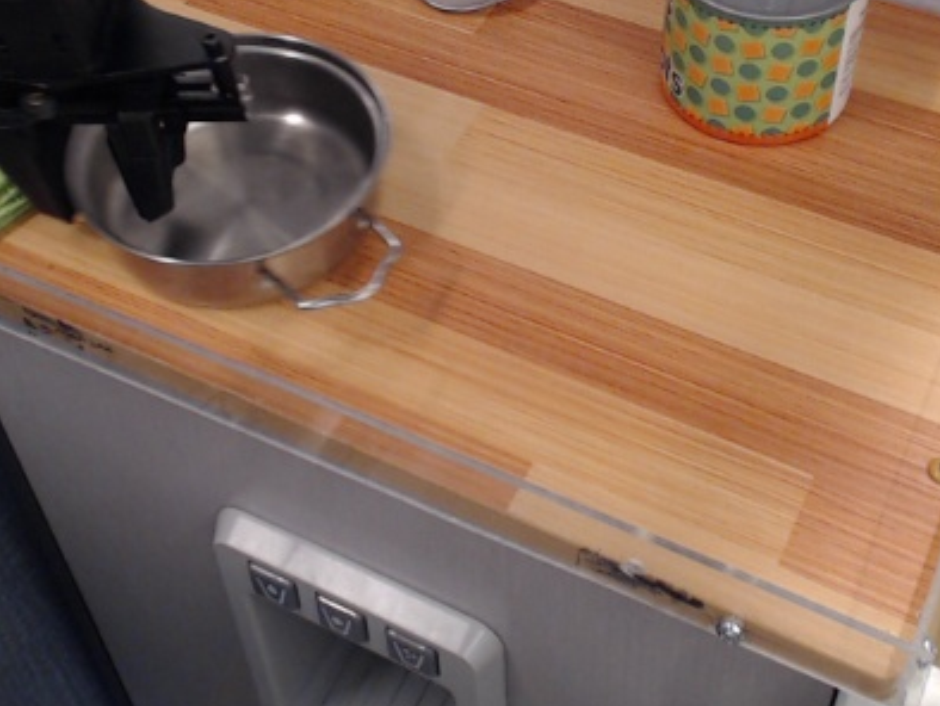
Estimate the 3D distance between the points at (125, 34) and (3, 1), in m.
0.040
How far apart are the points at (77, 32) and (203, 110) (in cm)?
4.7
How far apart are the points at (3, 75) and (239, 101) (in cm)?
6.6
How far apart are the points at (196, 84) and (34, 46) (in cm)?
4.9
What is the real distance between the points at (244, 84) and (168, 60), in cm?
2.7
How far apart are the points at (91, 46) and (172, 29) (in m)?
0.024
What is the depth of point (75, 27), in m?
0.395
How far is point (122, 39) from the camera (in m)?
0.416
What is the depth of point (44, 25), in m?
0.392
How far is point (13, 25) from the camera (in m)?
0.393
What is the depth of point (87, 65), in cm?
40.5
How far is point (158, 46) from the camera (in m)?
0.412
